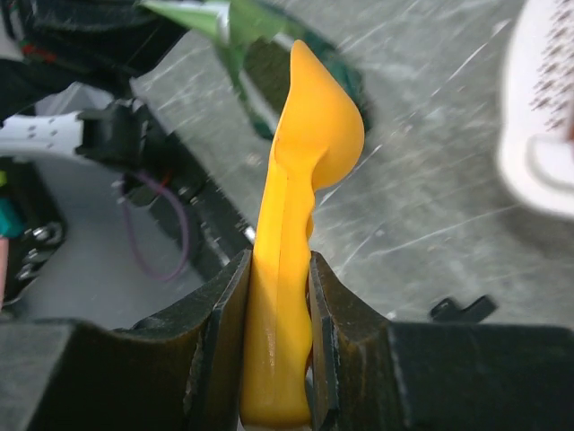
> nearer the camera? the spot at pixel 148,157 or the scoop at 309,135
scoop at 309,135
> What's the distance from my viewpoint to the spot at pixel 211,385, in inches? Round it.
3
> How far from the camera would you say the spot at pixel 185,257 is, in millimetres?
564
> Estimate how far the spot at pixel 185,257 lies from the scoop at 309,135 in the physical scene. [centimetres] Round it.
45
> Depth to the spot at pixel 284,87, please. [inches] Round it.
12
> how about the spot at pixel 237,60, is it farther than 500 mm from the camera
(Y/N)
N
